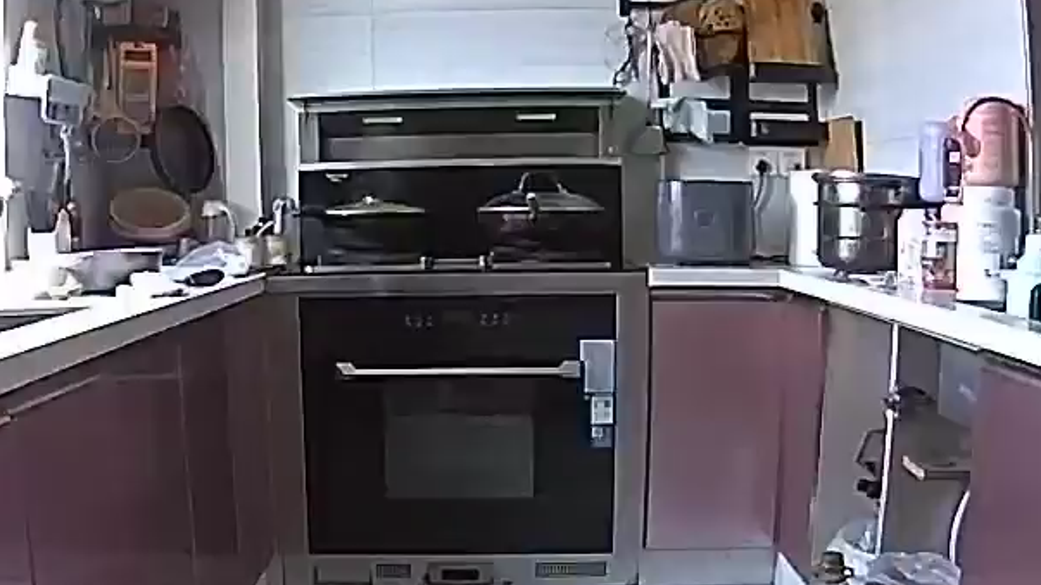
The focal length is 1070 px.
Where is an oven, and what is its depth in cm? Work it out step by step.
Location: (463, 406)
Edges: (301, 429), (641, 429)
Size in pixels = 641 - 301 = 340 px
Real size ≈ 82.2 cm
Distance from the camera = focal length × real size / size in pixels = 1070 × 82.2 / 340 = 258.7 cm
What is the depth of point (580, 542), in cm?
260.5
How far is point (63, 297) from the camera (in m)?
2.005
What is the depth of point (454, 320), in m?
2.513
